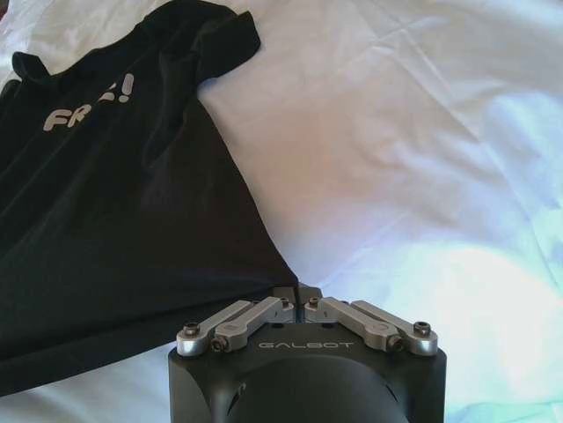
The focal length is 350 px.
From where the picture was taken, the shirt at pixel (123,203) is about 0.343 metres away.
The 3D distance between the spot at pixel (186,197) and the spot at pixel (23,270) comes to 0.172 metres.
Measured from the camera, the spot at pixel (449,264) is 0.261 metres away.
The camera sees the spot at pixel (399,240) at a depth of 0.274 metres.
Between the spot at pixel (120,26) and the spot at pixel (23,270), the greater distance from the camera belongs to the spot at pixel (120,26).
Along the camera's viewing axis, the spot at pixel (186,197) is 0.323 metres out.
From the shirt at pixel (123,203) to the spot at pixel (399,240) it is 0.262 metres.
